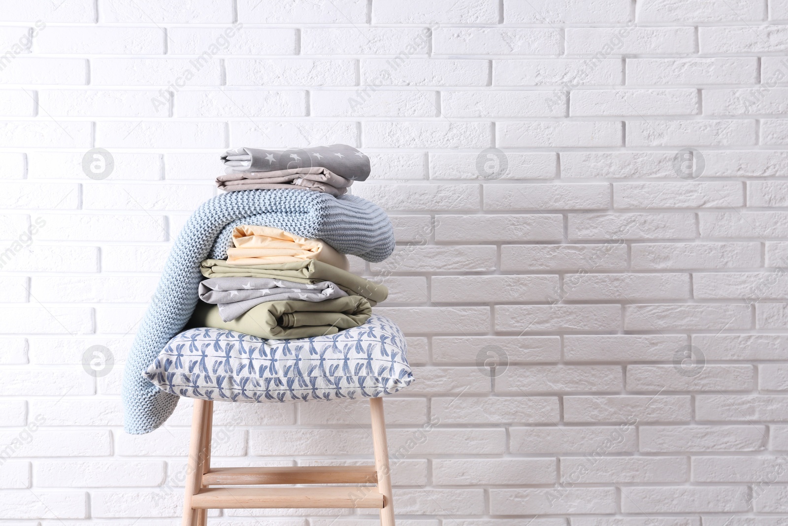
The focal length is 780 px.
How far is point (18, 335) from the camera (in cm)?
149.3
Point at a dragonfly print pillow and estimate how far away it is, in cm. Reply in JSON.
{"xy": [283, 364], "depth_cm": 104.0}
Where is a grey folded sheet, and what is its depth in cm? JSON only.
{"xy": [260, 293], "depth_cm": 107.4}
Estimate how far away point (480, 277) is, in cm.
151.0
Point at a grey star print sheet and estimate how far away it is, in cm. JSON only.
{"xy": [300, 158], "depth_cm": 112.3}
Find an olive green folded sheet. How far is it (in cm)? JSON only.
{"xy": [299, 275], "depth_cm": 106.7}
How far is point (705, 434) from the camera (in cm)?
151.9
